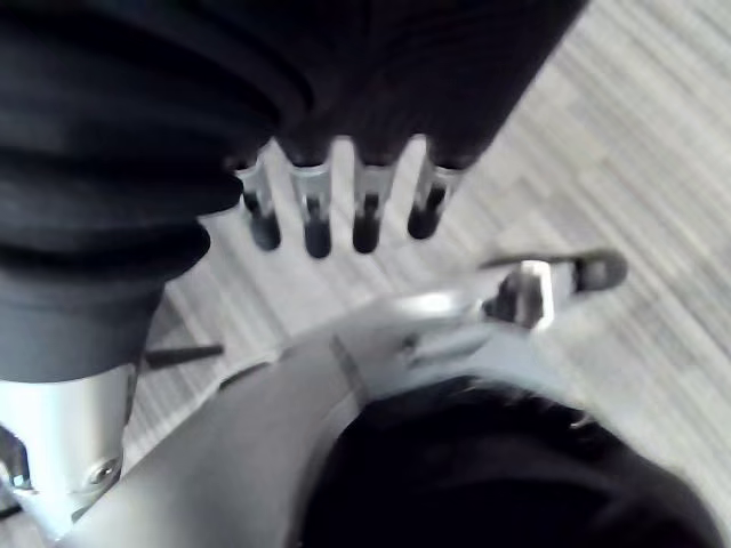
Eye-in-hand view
Compute the depth of the surface at (404, 135) in camera coordinates. Report lengths in metres. Tell me briefly.
Roughly 0.085 m from the viewpoint.
Depth to the surface at (695, 127), please. Report lengths in metres. Tell me briefly.
Looks like 0.494 m.
Estimate the distance from the camera to the surface at (336, 360). Report lengths in metres. Answer in a sentence.
I'd say 0.141 m.
What is the depth value of the surface at (650, 234) in metres? Tell me briefly.
Close to 0.498 m.
